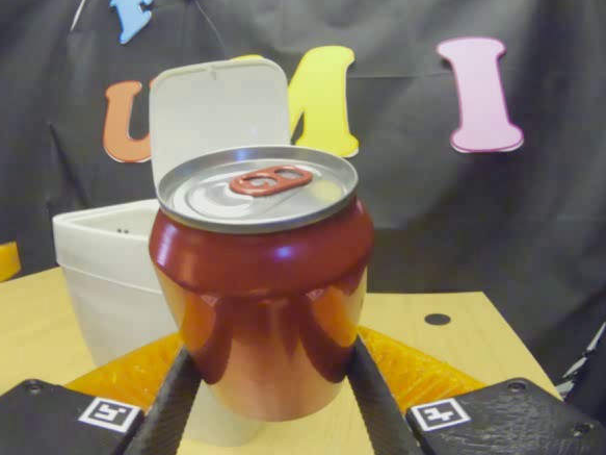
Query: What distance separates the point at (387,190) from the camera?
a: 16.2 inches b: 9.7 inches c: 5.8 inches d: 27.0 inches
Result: d: 27.0 inches
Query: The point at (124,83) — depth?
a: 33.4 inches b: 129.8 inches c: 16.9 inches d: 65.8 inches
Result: a: 33.4 inches
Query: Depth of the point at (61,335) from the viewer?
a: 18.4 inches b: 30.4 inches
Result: a: 18.4 inches
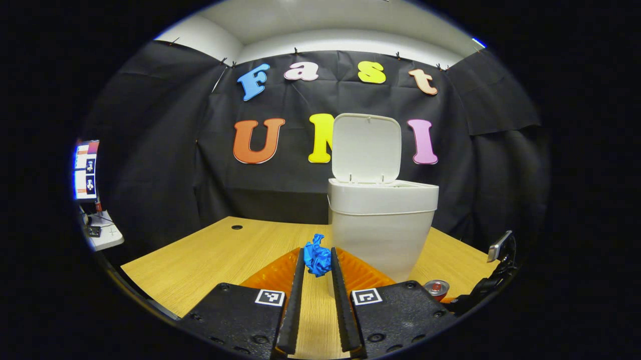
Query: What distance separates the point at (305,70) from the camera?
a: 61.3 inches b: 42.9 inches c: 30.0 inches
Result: c: 30.0 inches
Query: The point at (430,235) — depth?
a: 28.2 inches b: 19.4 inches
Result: b: 19.4 inches
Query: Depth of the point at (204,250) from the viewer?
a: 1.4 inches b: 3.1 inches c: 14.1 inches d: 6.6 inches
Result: c: 14.1 inches
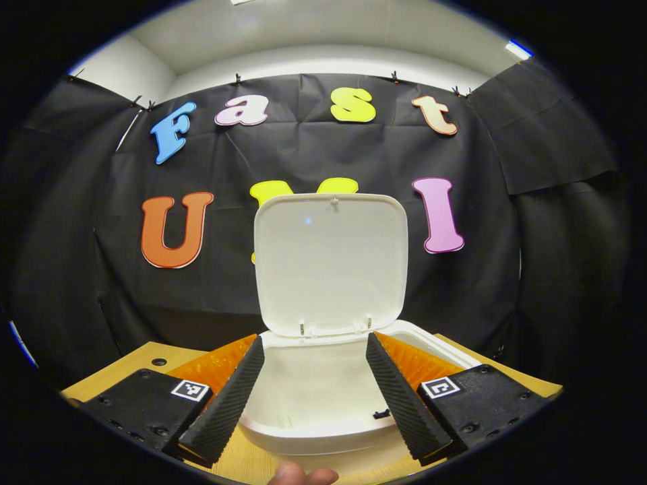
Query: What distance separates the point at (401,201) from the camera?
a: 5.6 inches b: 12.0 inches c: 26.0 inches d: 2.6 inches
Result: c: 26.0 inches
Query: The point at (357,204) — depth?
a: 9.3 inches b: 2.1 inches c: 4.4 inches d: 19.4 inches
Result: a: 9.3 inches
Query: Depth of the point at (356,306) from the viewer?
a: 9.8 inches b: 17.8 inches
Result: a: 9.8 inches
